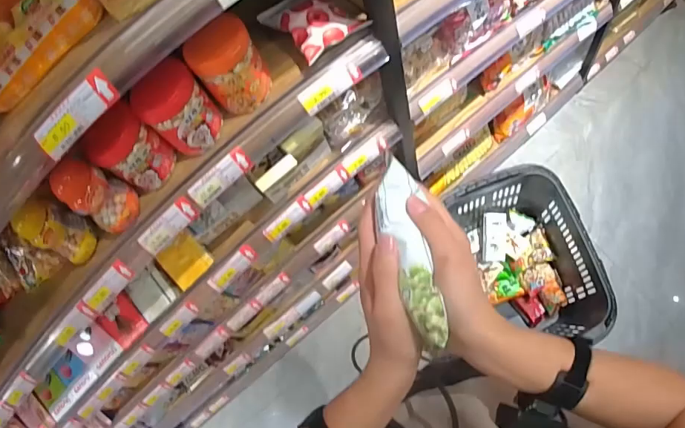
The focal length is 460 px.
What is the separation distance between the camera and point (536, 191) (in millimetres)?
1256

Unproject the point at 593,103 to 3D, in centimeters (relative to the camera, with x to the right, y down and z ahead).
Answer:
(104.0, -46.7, 166.9)

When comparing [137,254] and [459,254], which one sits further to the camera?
[137,254]

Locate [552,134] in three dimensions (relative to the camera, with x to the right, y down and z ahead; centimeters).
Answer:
(81.3, -31.3, 162.9)

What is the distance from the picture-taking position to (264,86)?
0.593 metres

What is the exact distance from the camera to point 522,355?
0.351m

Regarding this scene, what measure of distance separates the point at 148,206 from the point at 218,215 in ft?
0.736

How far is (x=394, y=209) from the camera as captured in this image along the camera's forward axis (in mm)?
390

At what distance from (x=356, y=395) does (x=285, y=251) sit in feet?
2.092

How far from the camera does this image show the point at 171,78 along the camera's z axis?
0.511 m

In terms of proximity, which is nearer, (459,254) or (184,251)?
(459,254)

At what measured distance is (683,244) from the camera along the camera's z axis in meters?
1.402

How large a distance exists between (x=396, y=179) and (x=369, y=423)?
0.228 m

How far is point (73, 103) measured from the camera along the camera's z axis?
1.233ft

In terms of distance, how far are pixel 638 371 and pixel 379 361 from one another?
241mm

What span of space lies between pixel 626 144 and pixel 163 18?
1.790 meters

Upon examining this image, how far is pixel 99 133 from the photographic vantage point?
50.2cm

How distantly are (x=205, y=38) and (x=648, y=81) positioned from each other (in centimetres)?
192.9

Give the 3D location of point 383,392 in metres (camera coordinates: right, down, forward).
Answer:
(0.033, 0.162, 0.394)

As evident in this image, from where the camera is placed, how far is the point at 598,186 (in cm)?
155.6
